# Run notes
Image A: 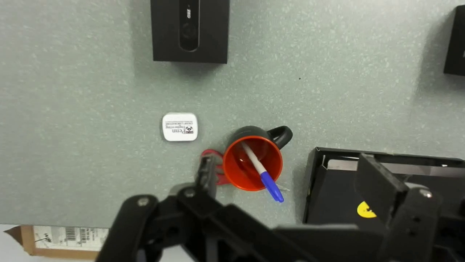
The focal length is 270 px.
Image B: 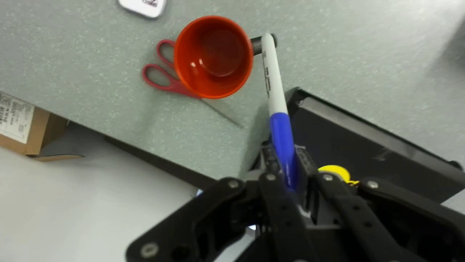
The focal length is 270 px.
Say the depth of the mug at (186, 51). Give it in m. 0.323 meters.
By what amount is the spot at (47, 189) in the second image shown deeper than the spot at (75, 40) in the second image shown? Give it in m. 0.248 meters.
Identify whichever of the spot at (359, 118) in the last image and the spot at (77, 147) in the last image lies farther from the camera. The spot at (77, 147) in the last image.
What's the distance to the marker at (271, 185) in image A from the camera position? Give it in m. 0.384 meters.
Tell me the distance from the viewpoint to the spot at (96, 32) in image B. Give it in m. 0.379 meters.
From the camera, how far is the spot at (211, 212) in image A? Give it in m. 0.095 meters.
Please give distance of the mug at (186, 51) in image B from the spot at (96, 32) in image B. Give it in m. 0.155 meters.
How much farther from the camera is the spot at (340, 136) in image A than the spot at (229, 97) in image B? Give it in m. 0.072 meters.
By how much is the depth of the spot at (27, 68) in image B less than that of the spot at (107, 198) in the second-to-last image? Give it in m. 0.112 meters.
